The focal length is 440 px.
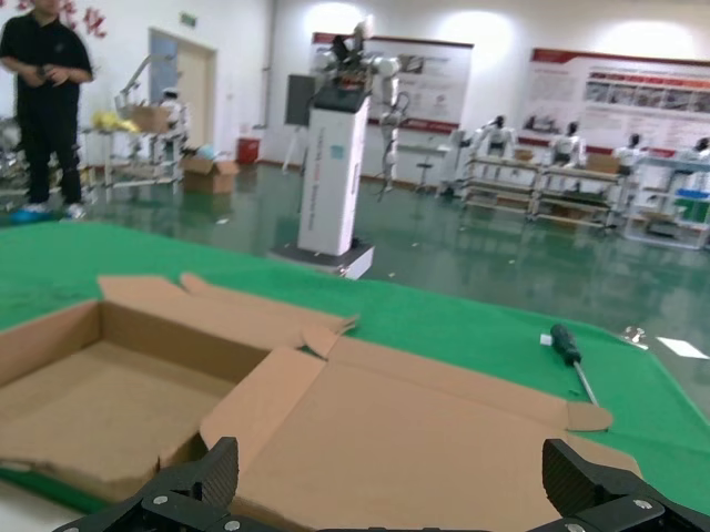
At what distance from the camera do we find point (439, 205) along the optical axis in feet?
20.263

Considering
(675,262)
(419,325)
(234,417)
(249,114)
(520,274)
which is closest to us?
(234,417)

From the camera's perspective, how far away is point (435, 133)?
6744 millimetres

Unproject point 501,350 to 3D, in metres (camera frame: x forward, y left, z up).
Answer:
(0.631, -0.210, -0.120)

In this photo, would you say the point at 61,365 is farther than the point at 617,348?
No

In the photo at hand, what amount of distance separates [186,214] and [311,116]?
2352mm

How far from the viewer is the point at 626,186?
5.840 meters

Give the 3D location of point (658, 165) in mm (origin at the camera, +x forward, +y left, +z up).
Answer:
(5738, -4017, 1376)

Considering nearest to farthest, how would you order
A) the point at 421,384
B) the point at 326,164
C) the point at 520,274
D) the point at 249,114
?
the point at 421,384
the point at 326,164
the point at 520,274
the point at 249,114

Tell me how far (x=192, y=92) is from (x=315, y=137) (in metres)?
4.790

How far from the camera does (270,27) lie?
727.9cm

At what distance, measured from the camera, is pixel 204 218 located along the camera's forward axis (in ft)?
13.862

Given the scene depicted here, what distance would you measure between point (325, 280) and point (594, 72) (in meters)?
6.777

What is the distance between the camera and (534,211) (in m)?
6.197

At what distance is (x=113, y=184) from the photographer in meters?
4.543

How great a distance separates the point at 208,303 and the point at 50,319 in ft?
0.698

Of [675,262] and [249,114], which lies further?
[249,114]

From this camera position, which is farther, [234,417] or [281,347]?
[281,347]

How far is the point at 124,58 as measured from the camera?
17.726ft

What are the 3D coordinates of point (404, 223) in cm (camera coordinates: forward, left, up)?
(504.7, -54.3, 52.5)

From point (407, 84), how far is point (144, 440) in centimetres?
706.5

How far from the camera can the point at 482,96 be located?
6.470 m

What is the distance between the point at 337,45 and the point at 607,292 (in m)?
2.917
